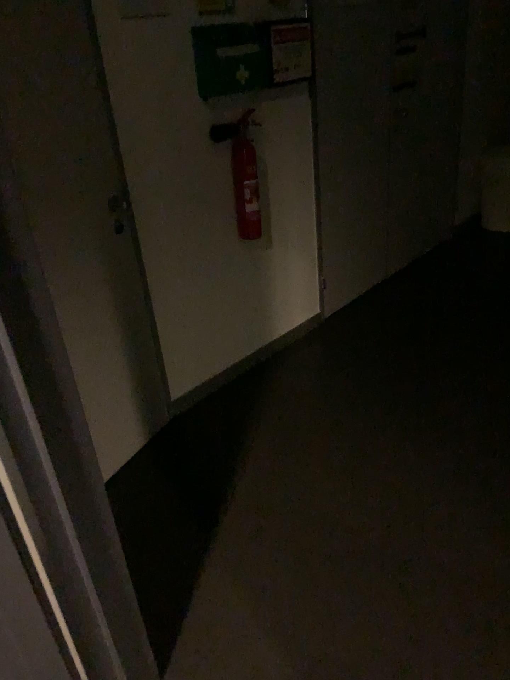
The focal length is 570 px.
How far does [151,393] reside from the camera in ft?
7.89

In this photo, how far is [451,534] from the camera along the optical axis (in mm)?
1852

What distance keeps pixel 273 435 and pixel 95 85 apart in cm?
149

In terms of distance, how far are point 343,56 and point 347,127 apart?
35 cm

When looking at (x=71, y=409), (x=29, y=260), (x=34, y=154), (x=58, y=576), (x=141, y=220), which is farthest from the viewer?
(x=141, y=220)

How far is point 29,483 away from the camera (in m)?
1.02

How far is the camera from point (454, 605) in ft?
5.33

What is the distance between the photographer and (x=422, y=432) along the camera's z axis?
231cm

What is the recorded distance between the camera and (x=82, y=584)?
3.82 ft

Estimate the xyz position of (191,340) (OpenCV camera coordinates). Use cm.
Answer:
(-28, 3, 255)

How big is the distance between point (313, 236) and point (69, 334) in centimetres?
153

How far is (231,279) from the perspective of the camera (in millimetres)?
2654

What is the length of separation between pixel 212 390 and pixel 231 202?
2.90 ft

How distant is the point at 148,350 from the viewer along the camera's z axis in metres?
2.36

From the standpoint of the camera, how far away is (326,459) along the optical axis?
2236 mm

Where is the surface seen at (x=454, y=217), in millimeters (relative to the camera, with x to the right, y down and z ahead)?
(1547, -886, 4387)

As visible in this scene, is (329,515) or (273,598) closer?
(273,598)

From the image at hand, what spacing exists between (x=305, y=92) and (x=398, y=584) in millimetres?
2110

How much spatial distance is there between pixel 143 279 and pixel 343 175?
54.5 inches

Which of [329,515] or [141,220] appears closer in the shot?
[329,515]

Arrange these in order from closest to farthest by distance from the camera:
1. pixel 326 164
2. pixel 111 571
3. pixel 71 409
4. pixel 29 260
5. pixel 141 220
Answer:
1. pixel 29 260
2. pixel 71 409
3. pixel 111 571
4. pixel 141 220
5. pixel 326 164

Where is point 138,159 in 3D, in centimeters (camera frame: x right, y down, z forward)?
(-42, -64, 209)

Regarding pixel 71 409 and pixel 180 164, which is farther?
pixel 180 164
